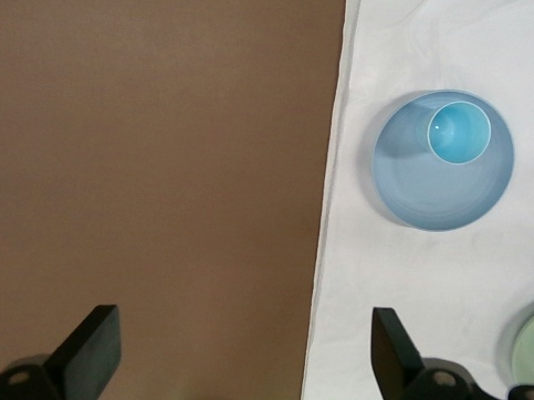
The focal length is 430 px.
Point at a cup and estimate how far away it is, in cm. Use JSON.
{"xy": [460, 133], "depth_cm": 56.9}
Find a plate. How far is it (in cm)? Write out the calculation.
Location: (425, 196)
Opposite edges: (372, 160), (513, 160)
Size in the image = 513 - 372 = 141 px
Physical size ~ 19.9 cm
Depth = focal length * physical size / size in the image = 430 * 19.9 / 141 = 60.7 cm
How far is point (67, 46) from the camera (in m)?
0.585
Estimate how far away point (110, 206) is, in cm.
62.5
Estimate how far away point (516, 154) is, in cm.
60.8
